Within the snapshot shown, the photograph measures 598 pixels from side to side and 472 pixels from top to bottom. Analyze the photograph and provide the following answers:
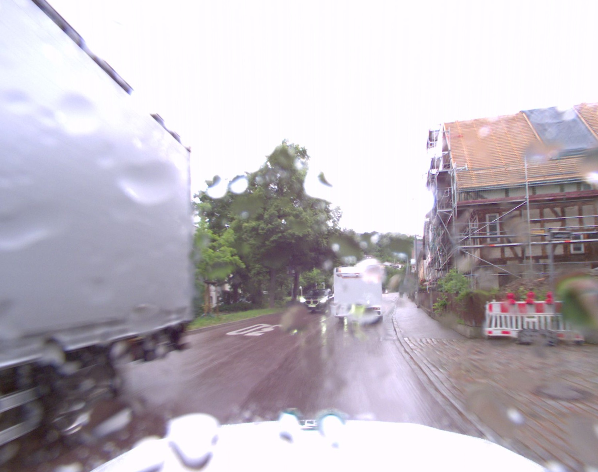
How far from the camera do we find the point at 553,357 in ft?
22.3

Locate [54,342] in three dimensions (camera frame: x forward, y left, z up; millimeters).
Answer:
(2959, 2077, -900)

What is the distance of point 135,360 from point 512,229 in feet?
59.5

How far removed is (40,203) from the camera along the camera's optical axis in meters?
3.09

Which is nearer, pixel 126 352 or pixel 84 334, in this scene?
pixel 84 334

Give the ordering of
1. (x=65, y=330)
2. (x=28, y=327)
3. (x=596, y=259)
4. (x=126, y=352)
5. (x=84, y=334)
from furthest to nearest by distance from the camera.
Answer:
(x=596, y=259), (x=126, y=352), (x=84, y=334), (x=65, y=330), (x=28, y=327)

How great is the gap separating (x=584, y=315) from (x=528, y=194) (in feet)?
31.4

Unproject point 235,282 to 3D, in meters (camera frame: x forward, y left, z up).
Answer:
(36.09, 6.56, -4.81)

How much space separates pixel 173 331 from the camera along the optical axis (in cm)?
636

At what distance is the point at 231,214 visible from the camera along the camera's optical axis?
27.3 m

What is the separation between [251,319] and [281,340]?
24.8ft

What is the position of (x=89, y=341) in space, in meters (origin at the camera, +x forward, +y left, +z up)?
(3.46, 2.09, -1.04)

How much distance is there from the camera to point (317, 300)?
23.6 m

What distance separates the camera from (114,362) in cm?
406

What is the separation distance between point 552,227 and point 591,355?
35.4 ft

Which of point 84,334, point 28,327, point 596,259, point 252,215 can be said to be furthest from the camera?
point 252,215

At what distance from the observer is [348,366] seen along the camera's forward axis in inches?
590

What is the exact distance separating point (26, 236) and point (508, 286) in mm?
12908

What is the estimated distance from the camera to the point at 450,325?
11890mm

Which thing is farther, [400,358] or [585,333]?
[585,333]

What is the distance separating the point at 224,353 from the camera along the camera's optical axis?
27.5 ft

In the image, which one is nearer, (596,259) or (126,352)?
(126,352)

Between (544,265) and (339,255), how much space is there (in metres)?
17.9
